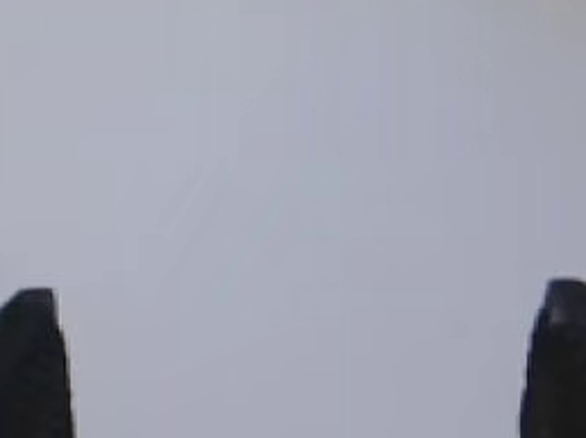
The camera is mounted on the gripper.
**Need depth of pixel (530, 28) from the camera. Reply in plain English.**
Estimated at 43.6 cm.

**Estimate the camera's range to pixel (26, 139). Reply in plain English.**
About 40.6 cm from the camera.

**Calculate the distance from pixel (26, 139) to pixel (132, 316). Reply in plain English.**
About 8.4 cm apart.

